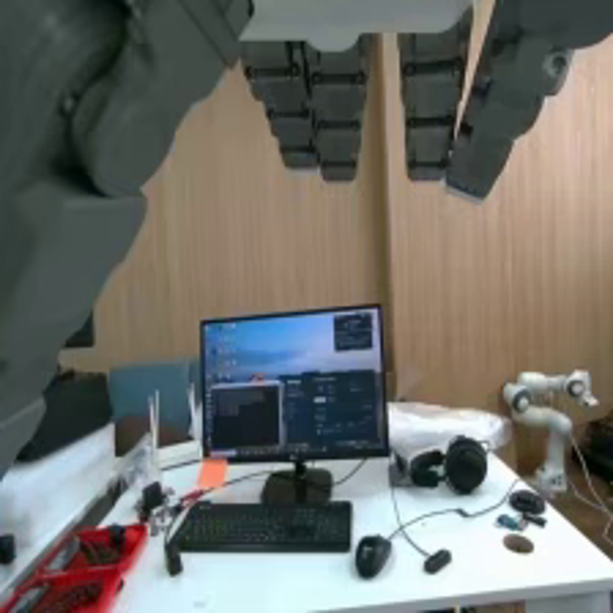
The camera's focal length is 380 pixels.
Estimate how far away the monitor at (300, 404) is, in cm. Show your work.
True span ≈ 52.2 cm
Endpoints: (207, 410), (384, 399)
Span in pixels = √((384 - 207)² + (410 - 399)²) = 177 px
Distance from the camera = focal length × true span / span in pixels = 380 × 52.2 / 177 = 112.1 cm
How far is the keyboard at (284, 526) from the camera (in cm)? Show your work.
True span ≈ 43.5 cm
Endpoints: (181, 526), (351, 526)
Span in pixels = 351 - 181 = 170 px
Distance from the camera = focal length × true span / span in pixels = 380 × 43.5 / 170 = 97.2 cm
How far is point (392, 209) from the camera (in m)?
2.542
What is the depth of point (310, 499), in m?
1.026
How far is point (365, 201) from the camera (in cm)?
282.8
